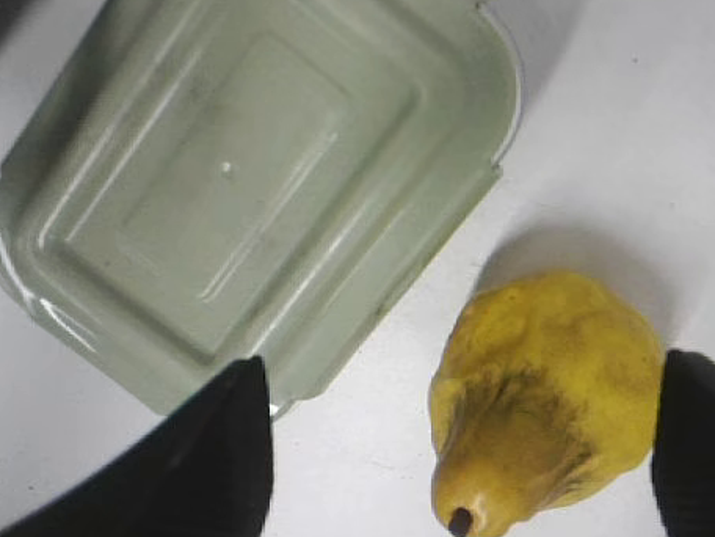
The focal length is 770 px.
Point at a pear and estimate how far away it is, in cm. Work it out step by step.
Location: (548, 401)
Edge pixels: (546, 270), (546, 509)
Apparent size = 509 - 270 = 239 px
True size ≈ 6.8 cm
Distance from the camera = focal length × true size / apparent size = 770 × 6.8 / 239 = 21.9 cm
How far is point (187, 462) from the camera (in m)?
0.088
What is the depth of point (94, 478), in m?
0.085
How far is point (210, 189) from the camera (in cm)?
21.5
